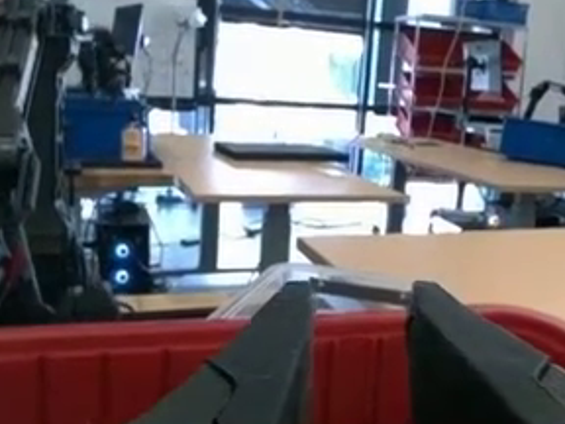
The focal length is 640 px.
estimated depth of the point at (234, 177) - 234.2 centimetres.
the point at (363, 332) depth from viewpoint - 39.2 centimetres.
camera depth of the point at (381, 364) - 39.5 centimetres.
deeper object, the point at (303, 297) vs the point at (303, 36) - The point at (303, 36).
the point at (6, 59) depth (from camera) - 60.3 centimetres.
